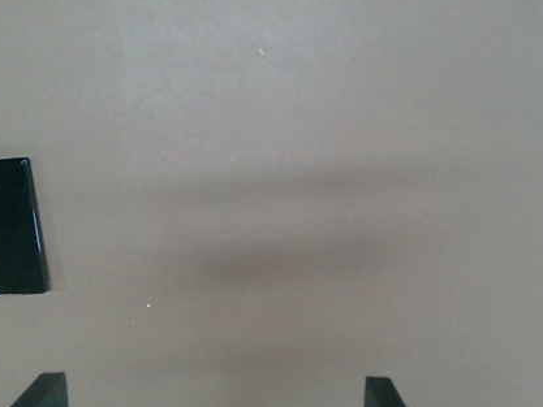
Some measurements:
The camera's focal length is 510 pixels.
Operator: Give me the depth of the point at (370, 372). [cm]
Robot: Approximately 61.5 cm
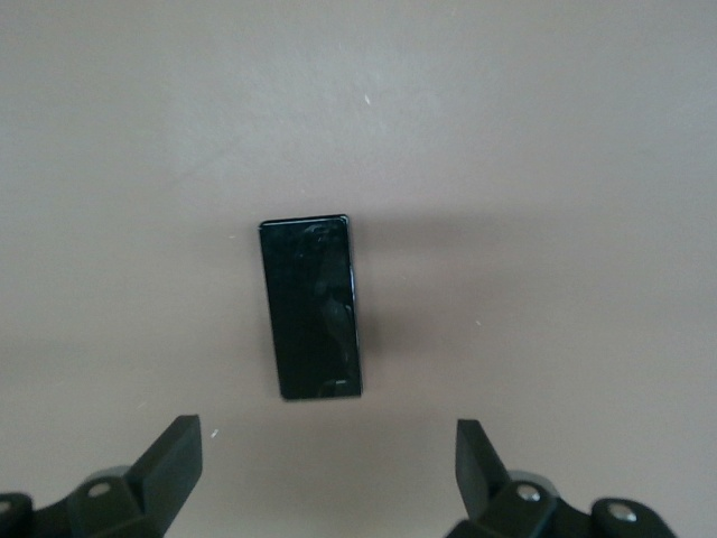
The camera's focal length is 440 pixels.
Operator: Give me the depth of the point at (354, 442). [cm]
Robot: Approximately 39.2 cm
